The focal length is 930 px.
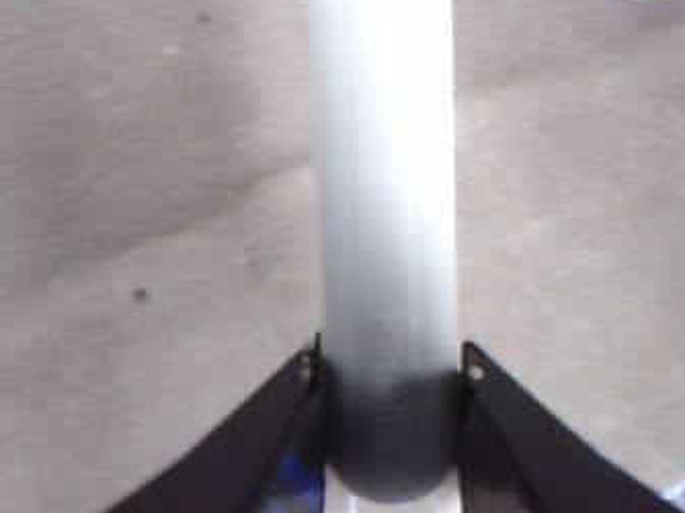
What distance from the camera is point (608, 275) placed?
38.2 centimetres

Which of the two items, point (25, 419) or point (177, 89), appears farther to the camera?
point (177, 89)

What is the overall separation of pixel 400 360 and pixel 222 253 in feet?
0.818

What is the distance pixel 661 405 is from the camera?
36.8 cm

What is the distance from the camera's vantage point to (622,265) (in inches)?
15.15

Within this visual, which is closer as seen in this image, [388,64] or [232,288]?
[388,64]

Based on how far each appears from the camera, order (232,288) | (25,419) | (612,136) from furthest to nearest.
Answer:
(612,136), (232,288), (25,419)

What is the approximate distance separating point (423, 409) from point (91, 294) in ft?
0.824

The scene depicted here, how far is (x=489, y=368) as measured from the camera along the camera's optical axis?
0.397ft

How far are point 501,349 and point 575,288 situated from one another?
0.042 m

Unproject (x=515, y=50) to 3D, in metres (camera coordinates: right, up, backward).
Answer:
(0.078, 0.093, -0.410)

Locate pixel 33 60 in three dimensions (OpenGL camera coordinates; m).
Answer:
(-0.122, 0.078, -0.373)

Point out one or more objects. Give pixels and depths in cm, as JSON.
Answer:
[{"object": "cup brush", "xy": [376, 40], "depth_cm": 10.6}]

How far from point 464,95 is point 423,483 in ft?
0.975

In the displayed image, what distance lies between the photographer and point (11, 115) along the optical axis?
1.197ft

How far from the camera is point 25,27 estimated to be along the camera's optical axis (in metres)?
0.377

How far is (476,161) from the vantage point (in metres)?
0.389

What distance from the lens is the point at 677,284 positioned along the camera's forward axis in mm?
386
